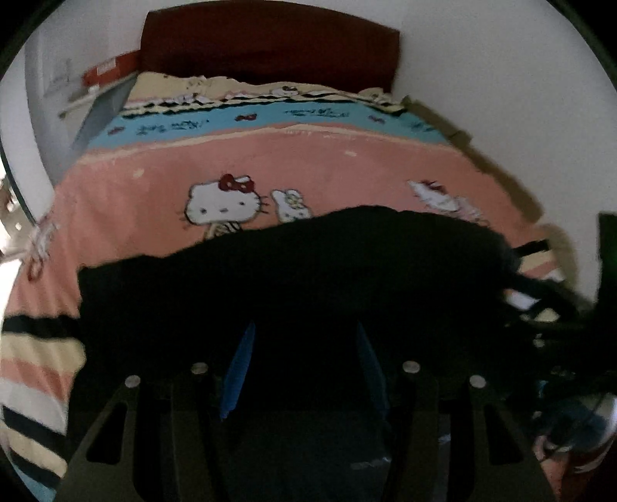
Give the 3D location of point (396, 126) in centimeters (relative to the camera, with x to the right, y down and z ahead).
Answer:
(39.3, -57.6, 85.4)

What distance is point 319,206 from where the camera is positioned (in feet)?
1.420

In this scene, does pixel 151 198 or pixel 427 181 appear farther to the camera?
pixel 427 181

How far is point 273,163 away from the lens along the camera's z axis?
497mm

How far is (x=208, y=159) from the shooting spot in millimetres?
477

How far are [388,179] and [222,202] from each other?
1.336 ft

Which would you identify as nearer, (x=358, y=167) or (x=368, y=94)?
(x=358, y=167)

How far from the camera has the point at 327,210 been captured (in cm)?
43.1

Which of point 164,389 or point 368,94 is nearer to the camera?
point 164,389

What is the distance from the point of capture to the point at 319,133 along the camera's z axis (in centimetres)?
65.1

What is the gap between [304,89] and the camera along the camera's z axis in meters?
0.923

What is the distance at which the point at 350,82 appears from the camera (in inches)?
41.64

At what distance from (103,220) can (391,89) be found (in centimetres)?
161.6

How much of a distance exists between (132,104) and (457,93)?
149.9 centimetres

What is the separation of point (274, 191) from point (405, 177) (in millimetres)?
382

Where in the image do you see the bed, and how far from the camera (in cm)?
(347,170), 53.6 cm

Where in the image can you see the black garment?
(309, 278)

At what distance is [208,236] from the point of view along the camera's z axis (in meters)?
0.336

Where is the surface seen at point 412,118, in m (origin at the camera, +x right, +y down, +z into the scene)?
(0.515, -0.681, 0.906)
